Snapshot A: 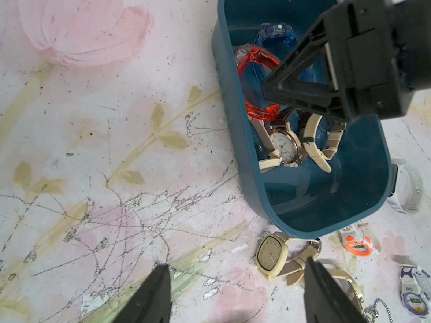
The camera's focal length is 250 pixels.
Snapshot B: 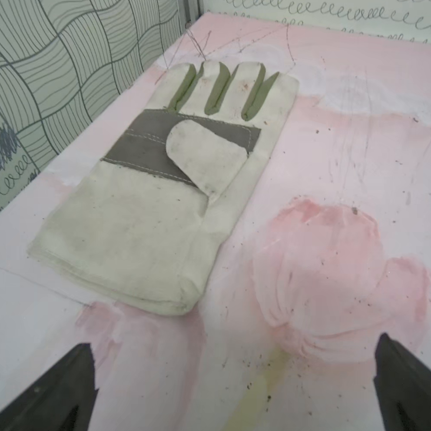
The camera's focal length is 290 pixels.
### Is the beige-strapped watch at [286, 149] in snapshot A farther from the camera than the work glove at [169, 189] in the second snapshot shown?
Yes

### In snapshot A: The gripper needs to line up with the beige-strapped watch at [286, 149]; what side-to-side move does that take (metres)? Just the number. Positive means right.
0.051

